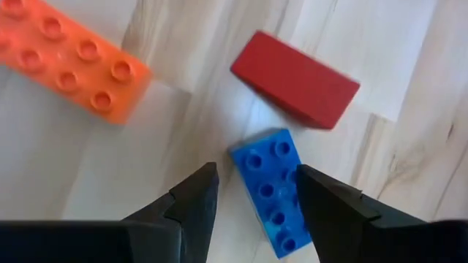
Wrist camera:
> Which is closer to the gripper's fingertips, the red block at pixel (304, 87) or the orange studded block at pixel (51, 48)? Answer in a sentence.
The red block, it's closer.
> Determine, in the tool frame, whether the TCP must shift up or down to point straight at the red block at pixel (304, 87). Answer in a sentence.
To aim directly at the red block at pixel (304, 87), the end effector must shift, in its own frame, up.
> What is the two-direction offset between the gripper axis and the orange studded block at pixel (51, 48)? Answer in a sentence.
The gripper should go 9.3 cm left and 5.4 cm up.
